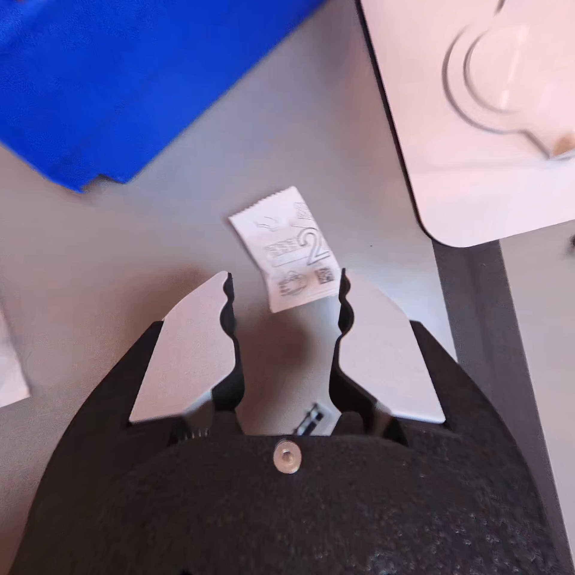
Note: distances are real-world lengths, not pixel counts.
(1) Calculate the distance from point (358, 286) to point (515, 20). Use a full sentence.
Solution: Point (358, 286) and point (515, 20) are 23.6 cm apart.
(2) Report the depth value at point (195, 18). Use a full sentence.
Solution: The estimated depth of point (195, 18) from the camera is 12.6 cm.
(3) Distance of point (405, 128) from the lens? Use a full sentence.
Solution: The camera sees point (405, 128) at a depth of 17.7 cm.
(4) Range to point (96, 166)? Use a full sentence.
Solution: In camera coordinates, point (96, 166) has a depth of 15.3 cm.
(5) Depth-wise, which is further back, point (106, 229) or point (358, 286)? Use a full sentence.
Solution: Comparing how far point (106, 229) and point (358, 286) are from the camera, the farther is point (106, 229).
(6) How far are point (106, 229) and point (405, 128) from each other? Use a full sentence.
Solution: The vector from point (106, 229) to point (405, 128) has a length of 23.6 cm.
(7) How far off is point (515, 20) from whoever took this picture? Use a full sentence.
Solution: In camera coordinates, point (515, 20) has a depth of 17.1 cm.
